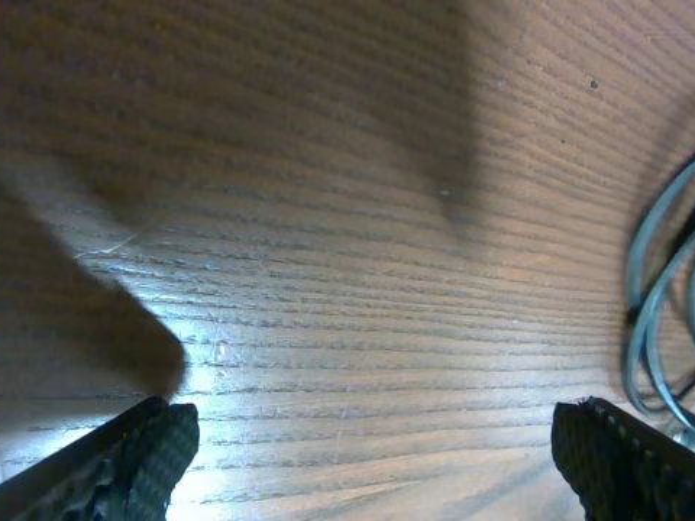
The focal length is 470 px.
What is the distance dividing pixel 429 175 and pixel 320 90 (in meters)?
0.03

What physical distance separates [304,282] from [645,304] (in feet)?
0.51

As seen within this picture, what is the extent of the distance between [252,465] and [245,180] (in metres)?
0.07

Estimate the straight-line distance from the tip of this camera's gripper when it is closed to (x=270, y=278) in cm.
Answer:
3.8

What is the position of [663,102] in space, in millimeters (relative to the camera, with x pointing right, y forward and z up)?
(102, 144, 51)

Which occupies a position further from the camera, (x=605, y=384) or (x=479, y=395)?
(x=605, y=384)

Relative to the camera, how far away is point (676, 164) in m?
0.16

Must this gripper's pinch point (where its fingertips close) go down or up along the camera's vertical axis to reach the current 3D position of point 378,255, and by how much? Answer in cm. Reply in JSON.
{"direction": "up", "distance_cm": 3.5}

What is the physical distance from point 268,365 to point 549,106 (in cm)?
9.8

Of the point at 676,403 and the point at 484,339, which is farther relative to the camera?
the point at 676,403

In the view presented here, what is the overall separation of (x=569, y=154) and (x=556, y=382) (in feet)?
0.30

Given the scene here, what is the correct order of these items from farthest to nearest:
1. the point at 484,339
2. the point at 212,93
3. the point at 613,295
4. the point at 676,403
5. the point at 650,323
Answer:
the point at 676,403 > the point at 650,323 > the point at 613,295 > the point at 484,339 > the point at 212,93

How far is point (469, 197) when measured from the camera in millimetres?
120

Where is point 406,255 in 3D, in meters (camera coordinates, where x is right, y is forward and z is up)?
(0.015, 0.117, 0.001)

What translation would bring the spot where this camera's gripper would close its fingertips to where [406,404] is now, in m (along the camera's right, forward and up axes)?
(0.012, 0.044, -0.009)

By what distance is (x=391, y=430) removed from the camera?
140 millimetres

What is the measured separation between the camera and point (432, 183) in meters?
0.11

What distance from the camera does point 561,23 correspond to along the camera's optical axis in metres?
0.11

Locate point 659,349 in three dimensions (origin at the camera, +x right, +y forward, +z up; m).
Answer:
(0.147, 0.210, -0.042)

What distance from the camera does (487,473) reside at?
17.7 cm

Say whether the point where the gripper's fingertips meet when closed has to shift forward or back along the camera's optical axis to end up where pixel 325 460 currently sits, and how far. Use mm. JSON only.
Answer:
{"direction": "forward", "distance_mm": 36}

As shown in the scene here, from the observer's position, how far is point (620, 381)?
7.98 inches

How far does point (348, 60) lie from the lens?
9.2 cm

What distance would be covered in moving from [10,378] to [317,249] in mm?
61

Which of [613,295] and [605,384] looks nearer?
[613,295]

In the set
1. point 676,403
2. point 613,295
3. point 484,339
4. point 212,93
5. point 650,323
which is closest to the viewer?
point 212,93

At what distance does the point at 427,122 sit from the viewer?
0.347 feet
